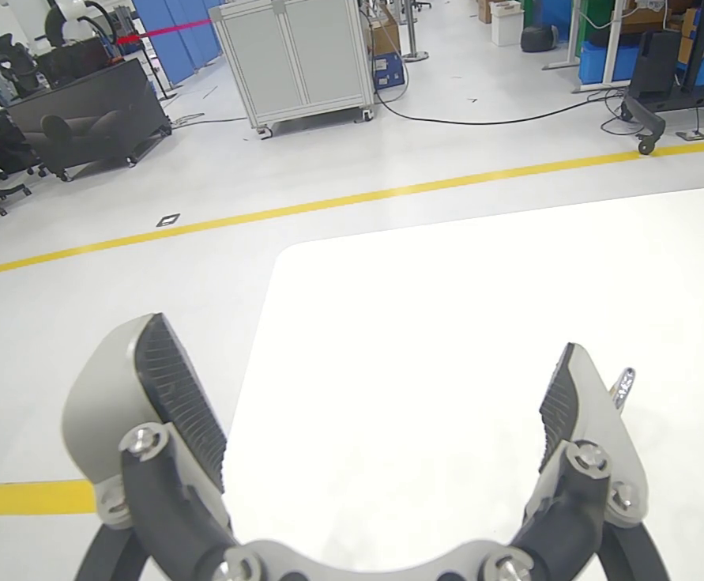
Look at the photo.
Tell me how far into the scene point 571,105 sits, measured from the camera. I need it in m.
roughly 2.512 m
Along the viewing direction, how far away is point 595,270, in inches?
roughly 13.9 in
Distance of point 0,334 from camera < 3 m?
yes
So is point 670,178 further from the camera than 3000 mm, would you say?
no
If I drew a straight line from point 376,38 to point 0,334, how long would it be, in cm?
roughly 347.2 cm
